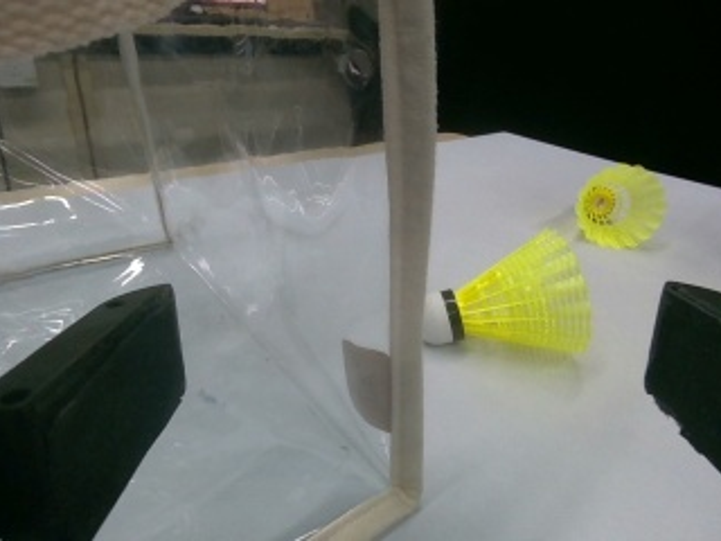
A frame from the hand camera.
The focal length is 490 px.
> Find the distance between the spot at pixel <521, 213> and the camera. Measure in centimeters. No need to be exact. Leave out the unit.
43
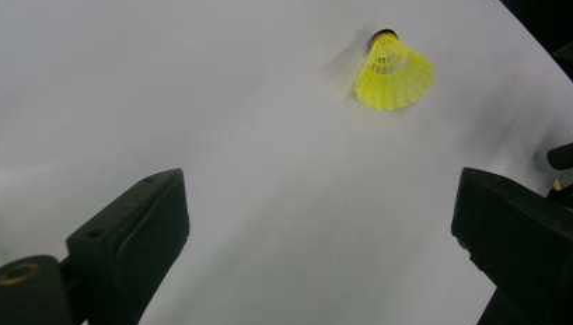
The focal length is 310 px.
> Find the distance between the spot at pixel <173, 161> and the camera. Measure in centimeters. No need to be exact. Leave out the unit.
22
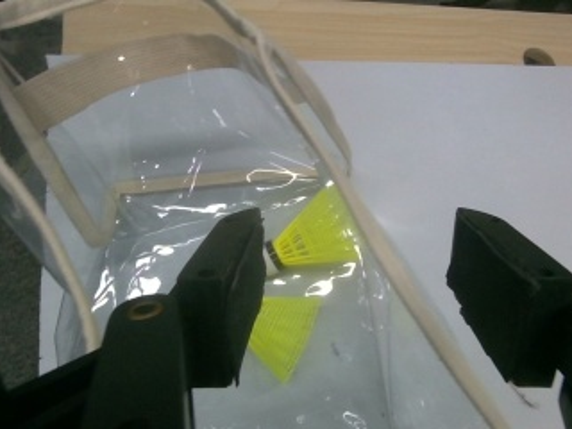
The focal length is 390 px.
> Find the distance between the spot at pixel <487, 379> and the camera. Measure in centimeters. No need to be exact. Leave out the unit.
32
